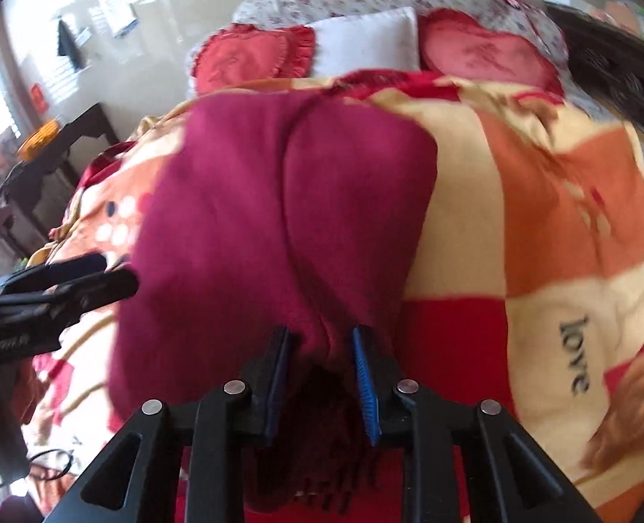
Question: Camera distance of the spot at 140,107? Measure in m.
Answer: 1.180 m

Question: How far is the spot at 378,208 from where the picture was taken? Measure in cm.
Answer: 13.4 cm

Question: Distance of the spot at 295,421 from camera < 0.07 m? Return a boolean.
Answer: false

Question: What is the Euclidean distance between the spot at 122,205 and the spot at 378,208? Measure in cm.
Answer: 36.3 cm

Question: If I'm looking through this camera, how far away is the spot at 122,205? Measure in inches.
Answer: 12.4 in

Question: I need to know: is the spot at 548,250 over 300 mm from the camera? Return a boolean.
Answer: false

